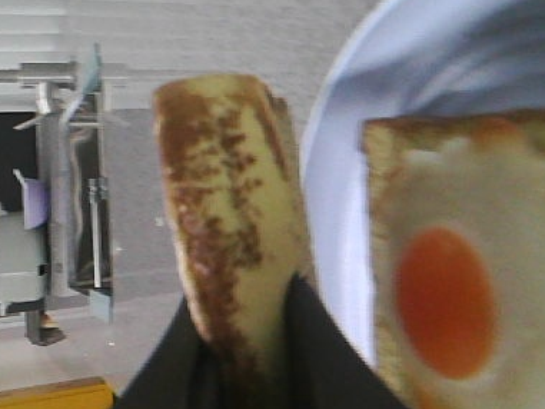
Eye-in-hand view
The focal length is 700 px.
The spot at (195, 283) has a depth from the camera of 9.9 cm.
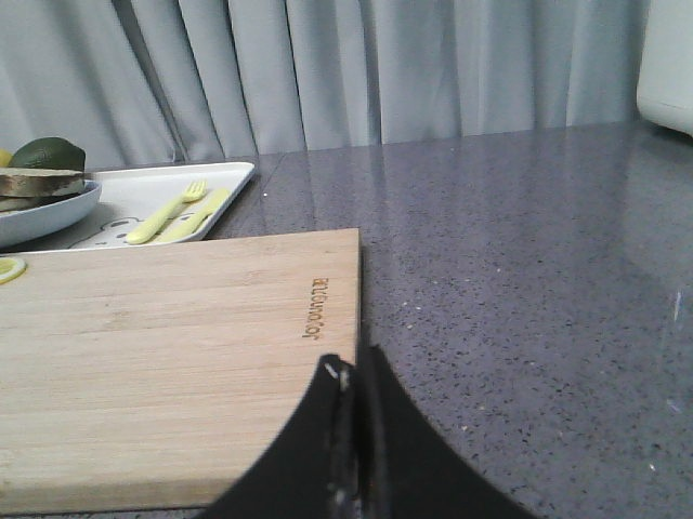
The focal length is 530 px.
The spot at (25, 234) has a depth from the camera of 44.3 cm.
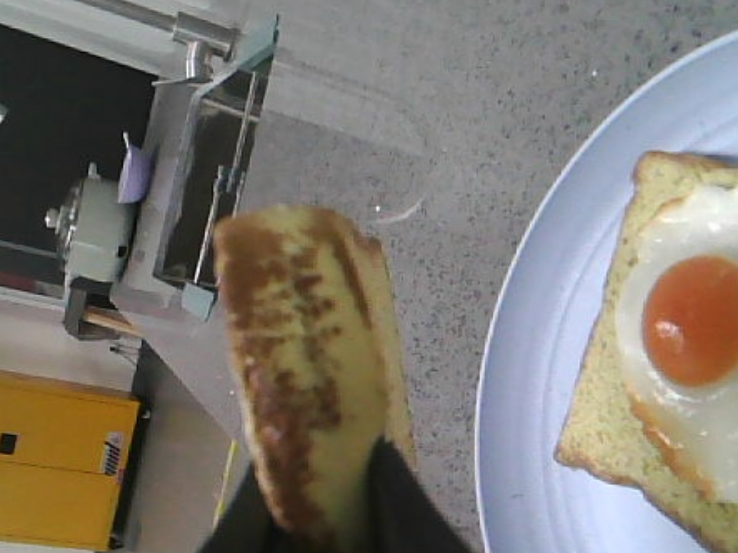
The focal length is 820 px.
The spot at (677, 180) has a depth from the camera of 27.7 cm.
